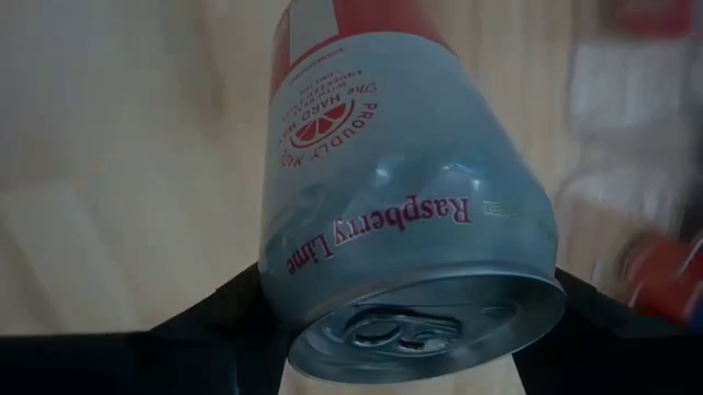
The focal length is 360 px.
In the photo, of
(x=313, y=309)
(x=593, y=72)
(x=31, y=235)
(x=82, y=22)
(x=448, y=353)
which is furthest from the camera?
(x=593, y=72)

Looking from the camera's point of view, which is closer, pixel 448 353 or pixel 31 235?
pixel 448 353

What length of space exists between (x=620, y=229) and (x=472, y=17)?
23.9 centimetres

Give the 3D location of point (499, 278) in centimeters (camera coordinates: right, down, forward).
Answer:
(2.5, 1.4, 6.1)

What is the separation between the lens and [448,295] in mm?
65

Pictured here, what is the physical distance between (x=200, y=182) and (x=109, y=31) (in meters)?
0.091

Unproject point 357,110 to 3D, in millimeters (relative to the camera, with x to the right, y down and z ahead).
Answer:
(1, -18, 72)

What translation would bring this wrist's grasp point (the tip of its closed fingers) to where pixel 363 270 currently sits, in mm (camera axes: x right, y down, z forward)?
(-9, -7, -50)

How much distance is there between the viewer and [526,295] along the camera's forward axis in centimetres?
6.9

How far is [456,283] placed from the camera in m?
0.062

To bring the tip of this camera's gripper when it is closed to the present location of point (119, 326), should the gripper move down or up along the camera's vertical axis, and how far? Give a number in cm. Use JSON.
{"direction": "down", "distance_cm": 6.9}

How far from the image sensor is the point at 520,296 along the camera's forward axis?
0.069 meters

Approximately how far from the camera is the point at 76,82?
185 millimetres

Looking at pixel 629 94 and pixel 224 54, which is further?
pixel 629 94

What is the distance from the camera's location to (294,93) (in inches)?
3.36

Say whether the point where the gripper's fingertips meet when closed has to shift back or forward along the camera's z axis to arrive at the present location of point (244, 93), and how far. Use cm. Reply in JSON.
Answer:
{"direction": "forward", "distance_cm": 9.8}

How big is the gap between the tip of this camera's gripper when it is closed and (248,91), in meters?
0.146

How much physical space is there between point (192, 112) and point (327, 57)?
0.148 metres

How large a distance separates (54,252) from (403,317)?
0.240 meters

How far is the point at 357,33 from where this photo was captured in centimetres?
8.7

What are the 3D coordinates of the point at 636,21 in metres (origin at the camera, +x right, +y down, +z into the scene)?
(0.183, -0.115, 0.228)

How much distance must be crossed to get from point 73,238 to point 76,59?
0.344 ft

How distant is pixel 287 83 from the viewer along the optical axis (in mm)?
90

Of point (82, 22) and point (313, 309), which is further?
point (82, 22)

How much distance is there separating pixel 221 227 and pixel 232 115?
7.3 centimetres

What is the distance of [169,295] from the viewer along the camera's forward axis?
0.242 m

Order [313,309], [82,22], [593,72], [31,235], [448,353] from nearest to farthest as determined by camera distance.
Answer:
[313,309], [448,353], [82,22], [31,235], [593,72]
